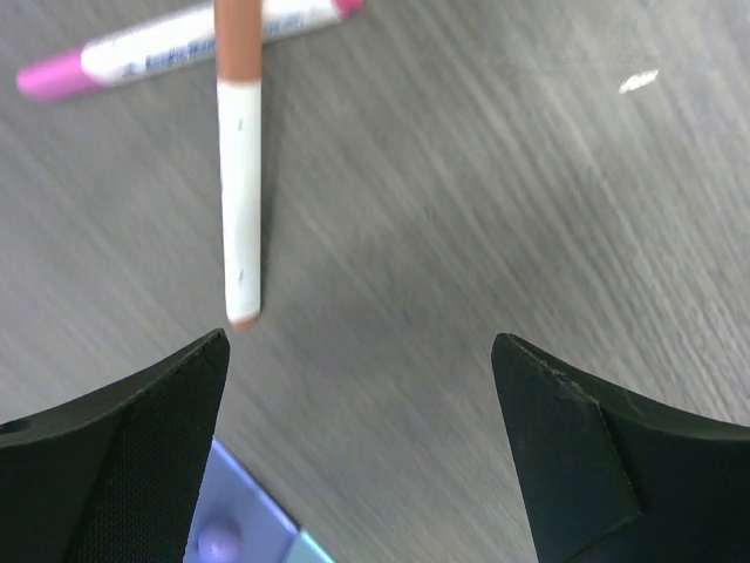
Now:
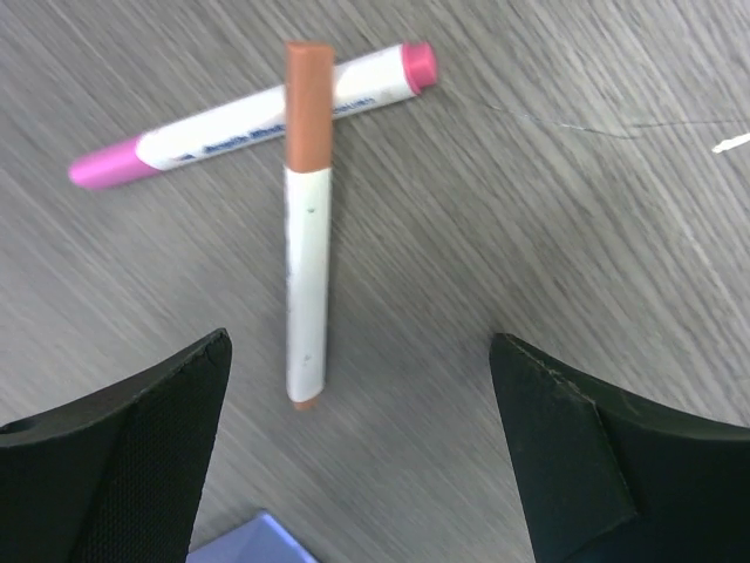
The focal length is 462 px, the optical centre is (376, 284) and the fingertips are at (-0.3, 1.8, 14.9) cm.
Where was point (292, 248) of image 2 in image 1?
[224, 163]
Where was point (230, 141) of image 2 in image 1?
[169, 55]
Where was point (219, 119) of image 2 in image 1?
[159, 31]
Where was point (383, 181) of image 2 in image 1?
[316, 107]
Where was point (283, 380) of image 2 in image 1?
[222, 300]
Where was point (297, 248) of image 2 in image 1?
[228, 163]
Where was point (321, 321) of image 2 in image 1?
[255, 238]
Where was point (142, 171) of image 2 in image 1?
[87, 84]
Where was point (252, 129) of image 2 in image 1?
[189, 43]
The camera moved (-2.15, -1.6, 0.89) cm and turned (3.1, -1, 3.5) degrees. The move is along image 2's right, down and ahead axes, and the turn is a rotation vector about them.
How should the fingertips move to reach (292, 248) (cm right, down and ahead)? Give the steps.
Match in image 1: (224, 163)
Lens distortion: small
With the camera's turn undone = (224, 163) rotated by (-3.1, 1, -3.5) degrees = (228, 199)
Shift in x = 228 - 292 = -64 px
Pixels from centre = 228 - 376 = -148 px
Depth = (focal length * move right - pixels from centre * move ahead) / shift = (462 * (-2.15) - (-148) * 0.89) / (-64) = (-993.3 - (-131.72)) / (-64) = -861.58 / (-64) = 13.5 cm
Right of the camera = (x - centre x) * depth / focal length = (292 - 376) * 13.5 / 462 = -2.5 cm
Down from the camera = (y - centre y) * depth / focal length = (248 - 284) * 13.5 / 462 = -1.1 cm
From the fingertips = (right, down, depth) - fingertips = (-2.5, -1.1, 13.5) - (-0.3, 1.8, 14.9) = (-2.2, -2.9, -1.4) cm
Is that point where the fingertips would close? no
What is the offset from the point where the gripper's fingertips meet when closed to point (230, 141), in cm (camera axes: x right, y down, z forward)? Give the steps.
Match in image 1: (169, 55)
Lens distortion: small
With the camera's turn undone = (169, 55) rotated by (-3.1, 1, -3.5) degrees = (171, 99)
Shift in x = 171 - 230 = -59 px
Pixels from centre = 171 - 376 = -205 px
Depth = (focal length * move right - pixels from centre * move ahead) / shift = (462 * (-2.15) - (-205) * 0.89) / (-59) = (-993.3 - (-182.45)) / (-59) = -810.85 / (-59) = 13.7 cm
Right of the camera = (x - centre x) * depth / focal length = (230 - 376) * 13.7 / 462 = -4.3 cm
Down from the camera = (y - centre y) * depth / focal length = (141 - 284) * 13.7 / 462 = -4.2 cm
From the fingertips = (right, down, depth) - fingertips = (-4.3, -4.2, 13.7) - (-0.3, 1.8, 14.9) = (-4.0, -6.0, -1.2) cm
Is that point where the fingertips would close? no
